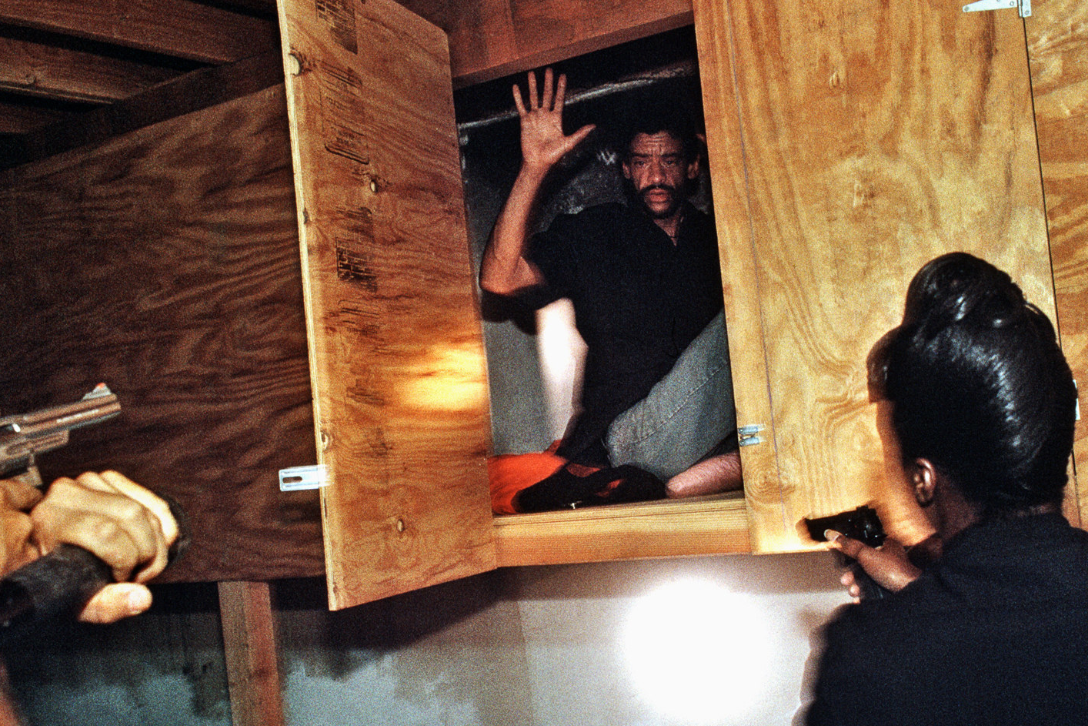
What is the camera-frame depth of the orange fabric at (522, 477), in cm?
291.6
